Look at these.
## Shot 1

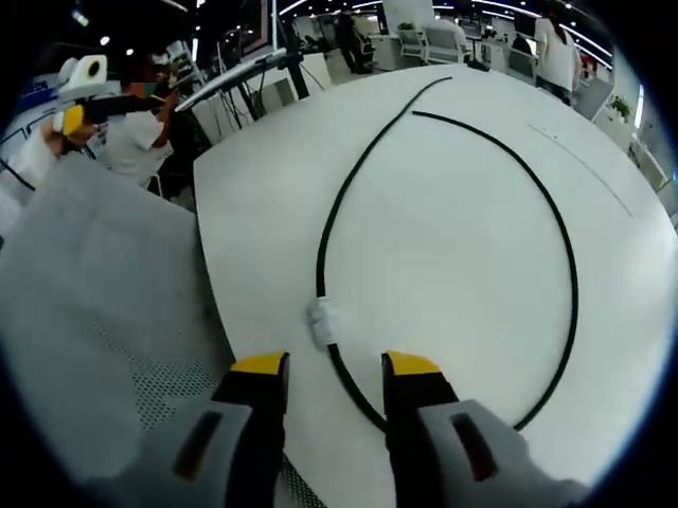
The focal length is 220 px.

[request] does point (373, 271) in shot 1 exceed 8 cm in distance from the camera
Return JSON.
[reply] {"estimate": true}
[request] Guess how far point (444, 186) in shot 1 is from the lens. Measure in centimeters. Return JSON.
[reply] {"estimate_cm": 20.3}
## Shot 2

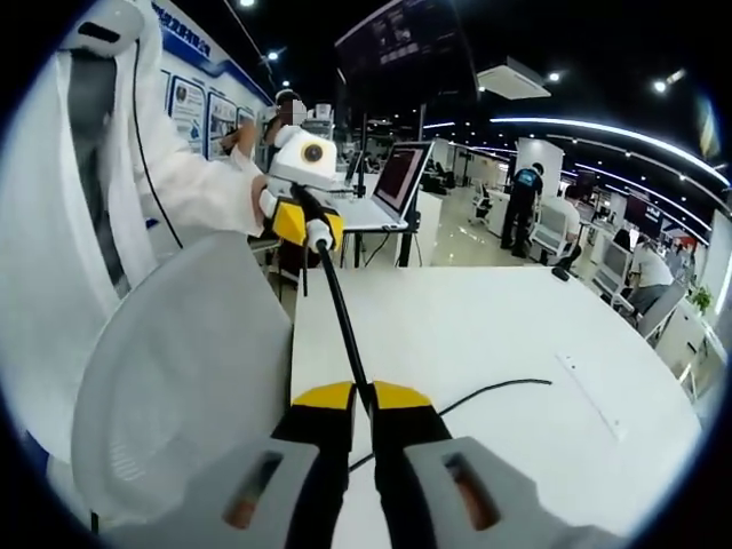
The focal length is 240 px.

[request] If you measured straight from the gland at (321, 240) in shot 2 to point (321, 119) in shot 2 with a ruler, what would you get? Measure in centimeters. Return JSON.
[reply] {"estimate_cm": 464.3}
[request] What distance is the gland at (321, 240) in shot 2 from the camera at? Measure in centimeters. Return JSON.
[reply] {"estimate_cm": 18.5}
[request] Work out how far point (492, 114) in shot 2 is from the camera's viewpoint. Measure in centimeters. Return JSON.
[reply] {"estimate_cm": 397.6}
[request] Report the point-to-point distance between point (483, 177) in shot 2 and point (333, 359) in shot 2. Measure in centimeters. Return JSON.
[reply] {"estimate_cm": 574.5}
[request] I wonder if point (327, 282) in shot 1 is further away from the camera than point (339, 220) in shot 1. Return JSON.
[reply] {"estimate": false}
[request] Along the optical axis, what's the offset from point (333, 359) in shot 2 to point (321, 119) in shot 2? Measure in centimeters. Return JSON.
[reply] {"estimate_cm": 334.1}
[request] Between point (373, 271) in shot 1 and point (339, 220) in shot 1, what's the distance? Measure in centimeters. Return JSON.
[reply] {"estimate_cm": 6.2}
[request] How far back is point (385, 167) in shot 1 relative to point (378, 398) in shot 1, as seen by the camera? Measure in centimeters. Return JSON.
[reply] {"estimate_cm": 11.7}
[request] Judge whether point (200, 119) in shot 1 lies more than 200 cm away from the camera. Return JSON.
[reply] {"estimate": false}
